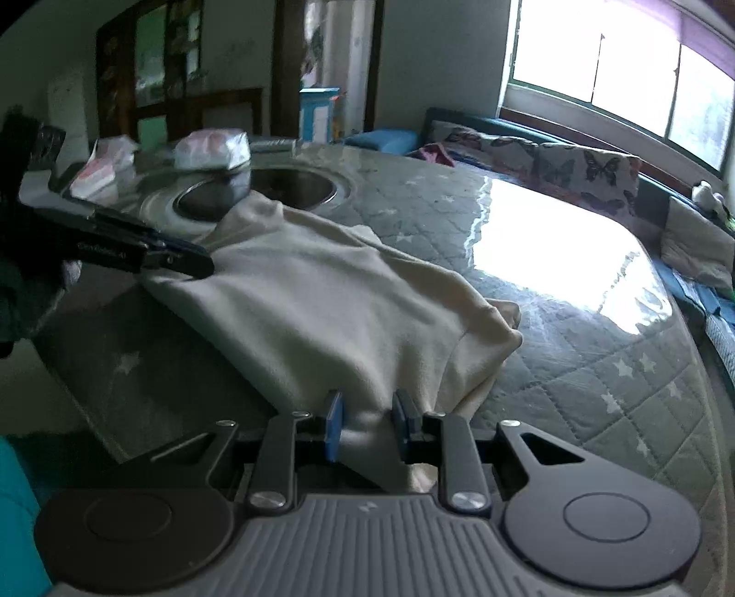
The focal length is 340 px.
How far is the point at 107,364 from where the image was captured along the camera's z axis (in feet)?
0.596

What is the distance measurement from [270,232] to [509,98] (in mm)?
2504

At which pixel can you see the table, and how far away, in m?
(574, 368), 0.220 m

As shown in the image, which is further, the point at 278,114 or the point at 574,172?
the point at 278,114

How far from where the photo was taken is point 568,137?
171.1 centimetres

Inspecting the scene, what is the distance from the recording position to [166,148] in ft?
2.238

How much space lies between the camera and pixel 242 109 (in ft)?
6.767

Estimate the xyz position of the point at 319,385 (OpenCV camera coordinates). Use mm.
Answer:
(-23, 30, 157)

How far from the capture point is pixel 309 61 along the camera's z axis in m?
2.770

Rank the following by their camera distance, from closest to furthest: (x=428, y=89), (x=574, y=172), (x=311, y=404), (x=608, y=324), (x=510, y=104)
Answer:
(x=311, y=404)
(x=608, y=324)
(x=574, y=172)
(x=428, y=89)
(x=510, y=104)

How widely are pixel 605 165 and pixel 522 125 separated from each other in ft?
1.972

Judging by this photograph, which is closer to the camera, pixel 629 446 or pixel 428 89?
pixel 629 446

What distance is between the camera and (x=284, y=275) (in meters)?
0.217

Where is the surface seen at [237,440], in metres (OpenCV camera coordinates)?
(-0.035, 0.032, 0.082)

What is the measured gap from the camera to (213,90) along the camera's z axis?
1943mm

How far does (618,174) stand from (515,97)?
105.6 centimetres

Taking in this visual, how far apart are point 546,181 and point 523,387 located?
68.01 inches

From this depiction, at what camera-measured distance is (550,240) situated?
0.397m
